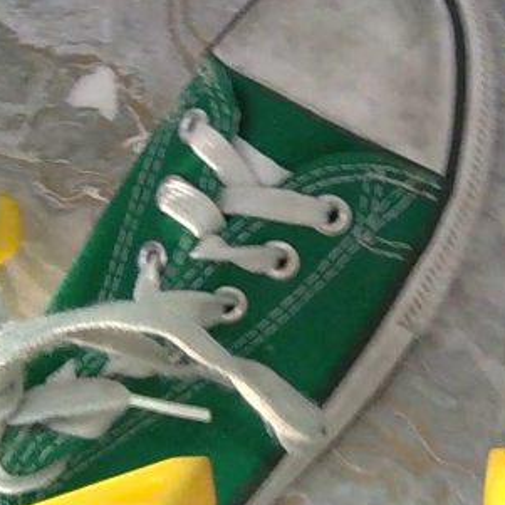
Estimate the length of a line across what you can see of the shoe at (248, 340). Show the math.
Physical size ~ 8.5 cm
Endpoints: (113, 198), (338, 435)
Apparent size = sqrt((338 - 113)**2 + (435 - 198)**2) = 327 px
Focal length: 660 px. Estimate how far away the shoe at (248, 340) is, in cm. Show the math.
Depth = focal length * physical size / apparent size = 660 * 8.5 / 327 = 17.2 cm
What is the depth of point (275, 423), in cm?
14.8
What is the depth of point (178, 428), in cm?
15.9
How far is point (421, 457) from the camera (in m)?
0.17
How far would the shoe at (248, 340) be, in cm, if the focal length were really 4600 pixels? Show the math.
Depth = focal length * physical size / apparent size = 4600 * 8.5 / 327 = 119.6 cm
